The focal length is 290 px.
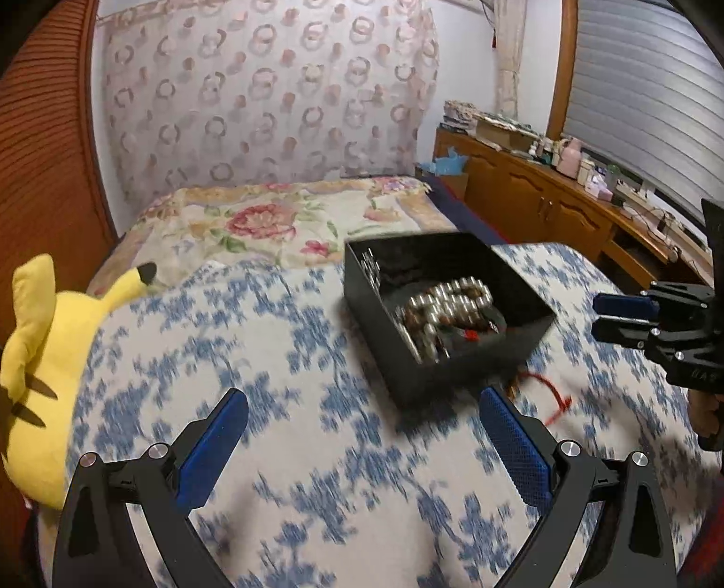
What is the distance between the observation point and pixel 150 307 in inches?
9.23

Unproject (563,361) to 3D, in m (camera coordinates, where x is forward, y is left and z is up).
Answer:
(0.218, -0.189, -0.061)

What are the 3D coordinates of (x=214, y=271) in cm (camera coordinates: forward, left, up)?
(61.9, 34.7, 5.5)

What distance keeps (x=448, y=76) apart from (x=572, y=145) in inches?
43.30

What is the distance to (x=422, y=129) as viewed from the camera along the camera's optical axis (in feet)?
6.331

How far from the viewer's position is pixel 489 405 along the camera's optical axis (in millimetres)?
98

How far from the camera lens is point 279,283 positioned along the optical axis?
273 millimetres

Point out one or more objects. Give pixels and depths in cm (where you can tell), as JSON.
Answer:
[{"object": "floral quilt", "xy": [281, 224], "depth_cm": 96.0}, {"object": "black open box", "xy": [464, 364], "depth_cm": 16.2}, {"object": "wooden cabinet", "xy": [543, 200], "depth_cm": 124.3}, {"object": "yellow plush toy", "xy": [46, 355]}, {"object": "red cord", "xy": [561, 401]}]

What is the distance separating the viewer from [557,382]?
0.654ft

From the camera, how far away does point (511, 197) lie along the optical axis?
1453 mm

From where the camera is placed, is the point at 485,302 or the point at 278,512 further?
the point at 485,302

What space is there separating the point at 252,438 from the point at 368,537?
0.093 m

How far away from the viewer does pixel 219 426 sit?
0.082 metres

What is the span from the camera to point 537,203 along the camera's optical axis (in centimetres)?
128.7

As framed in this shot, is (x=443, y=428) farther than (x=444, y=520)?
Yes

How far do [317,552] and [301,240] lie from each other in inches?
32.98

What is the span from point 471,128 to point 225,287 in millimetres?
2021

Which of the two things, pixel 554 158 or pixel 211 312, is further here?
pixel 554 158
